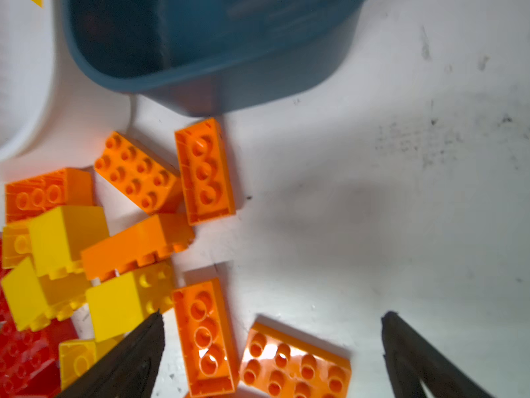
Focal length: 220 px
Would a leftward swipe starting at the orange brick at (x=209, y=196), as seen by the camera, head toward the yellow brick at (x=70, y=228)?
Yes

To wedge a folded napkin into the gap between the orange brick at (x=209, y=196) and the yellow brick at (x=70, y=228), which side of the orange brick at (x=209, y=196) should it go against, from the camera's view: right or left?
Left

